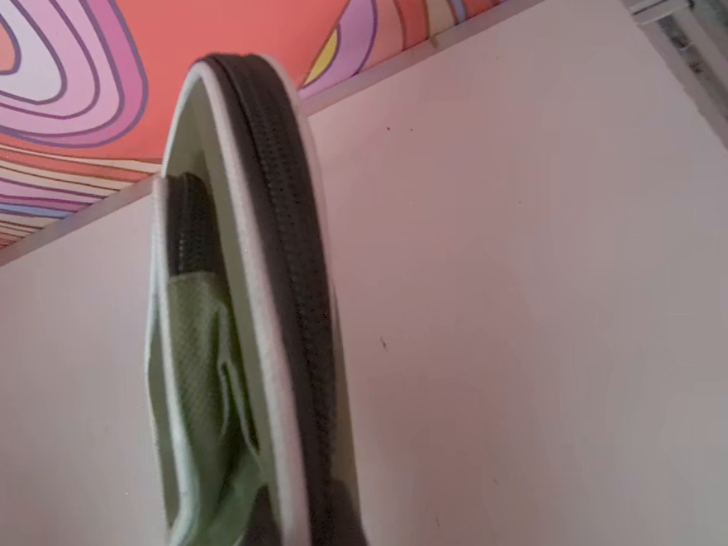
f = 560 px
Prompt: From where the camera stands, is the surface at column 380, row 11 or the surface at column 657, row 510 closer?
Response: The surface at column 657, row 510

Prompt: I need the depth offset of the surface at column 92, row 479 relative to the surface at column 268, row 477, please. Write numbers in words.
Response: Thirty centimetres

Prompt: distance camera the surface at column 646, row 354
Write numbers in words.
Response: Twenty-nine centimetres

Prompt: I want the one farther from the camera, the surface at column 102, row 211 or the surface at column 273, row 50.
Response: The surface at column 102, row 211

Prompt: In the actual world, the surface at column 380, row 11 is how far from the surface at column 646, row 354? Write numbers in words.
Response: Twenty-eight centimetres

